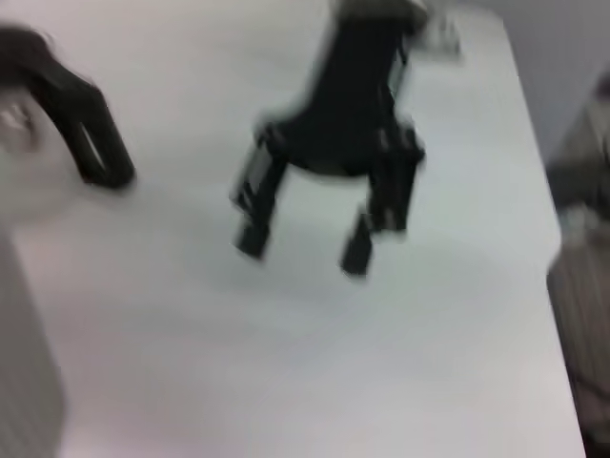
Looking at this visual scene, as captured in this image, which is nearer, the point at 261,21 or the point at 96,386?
the point at 96,386

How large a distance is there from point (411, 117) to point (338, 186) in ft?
0.402

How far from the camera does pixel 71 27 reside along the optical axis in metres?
0.581

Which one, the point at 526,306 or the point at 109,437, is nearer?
the point at 109,437

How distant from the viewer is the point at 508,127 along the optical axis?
55.7cm

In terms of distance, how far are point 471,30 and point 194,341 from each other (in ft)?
1.595

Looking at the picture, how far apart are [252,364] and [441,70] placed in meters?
0.386

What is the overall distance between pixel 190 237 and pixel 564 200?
101.9 centimetres

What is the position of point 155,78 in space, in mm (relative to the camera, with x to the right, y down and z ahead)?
(-134, -144, 546)

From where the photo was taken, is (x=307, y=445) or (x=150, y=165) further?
(x=150, y=165)

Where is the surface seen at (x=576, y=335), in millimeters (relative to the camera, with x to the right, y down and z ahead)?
(554, 206, 1172)

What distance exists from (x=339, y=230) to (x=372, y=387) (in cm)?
12.9

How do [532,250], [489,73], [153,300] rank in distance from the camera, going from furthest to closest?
[489,73] → [532,250] → [153,300]

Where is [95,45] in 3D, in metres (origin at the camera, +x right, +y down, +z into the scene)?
(-0.196, -0.181, 0.567)

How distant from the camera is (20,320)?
0.261 metres

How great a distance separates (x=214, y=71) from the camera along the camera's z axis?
56.3 cm

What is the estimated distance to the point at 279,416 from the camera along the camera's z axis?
0.355 metres

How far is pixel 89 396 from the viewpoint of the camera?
1.144 ft

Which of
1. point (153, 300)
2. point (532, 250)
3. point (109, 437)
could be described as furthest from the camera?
point (532, 250)

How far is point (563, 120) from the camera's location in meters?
0.852

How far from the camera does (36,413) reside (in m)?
0.285

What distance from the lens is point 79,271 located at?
0.403 metres

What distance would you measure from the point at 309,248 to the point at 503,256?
0.501 feet
